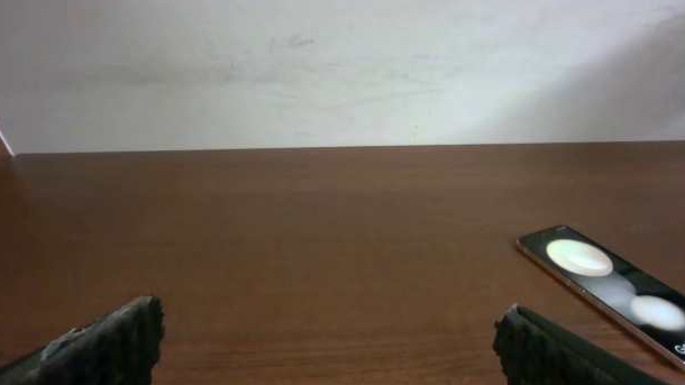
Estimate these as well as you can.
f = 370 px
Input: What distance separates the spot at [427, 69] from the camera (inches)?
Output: Roughly 22 in from the viewpoint.
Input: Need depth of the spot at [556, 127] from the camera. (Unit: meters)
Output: Estimated at 0.61 m.
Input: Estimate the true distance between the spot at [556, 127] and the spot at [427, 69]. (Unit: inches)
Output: Straight line: 10 in.
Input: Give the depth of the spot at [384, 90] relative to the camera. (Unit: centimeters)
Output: That's 58 cm.
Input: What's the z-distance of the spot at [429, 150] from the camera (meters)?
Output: That's 0.60 m.
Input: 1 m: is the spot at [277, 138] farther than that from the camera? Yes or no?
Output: No.
